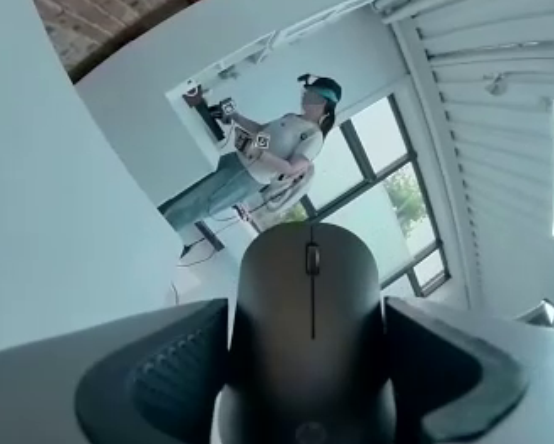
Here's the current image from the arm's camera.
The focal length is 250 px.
the black computer mouse further than 0.06 m from cam
Write 1 for yes and 0 for no.
1

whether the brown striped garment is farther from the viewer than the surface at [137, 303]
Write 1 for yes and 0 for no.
I can't answer that: there isn't a brown striped garment in the photo.

Does the camera see the surface at [519, 24] from a shorter distance than the surface at [233, 274]? Write 1 for yes and 0 for no.
1

Quick one: depth of the surface at [326, 51]?
2.02 m

